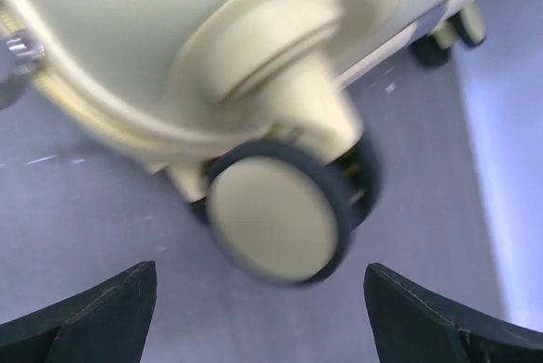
Suppose the right side of the image were blacked out. Would the handle seen at (31, 55) be hidden?
No.

In the camera's view, which way would the black twin-wheeled caster seen at (465, 27) need to slide to line up with the handle seen at (31, 55): right or left?
Left.

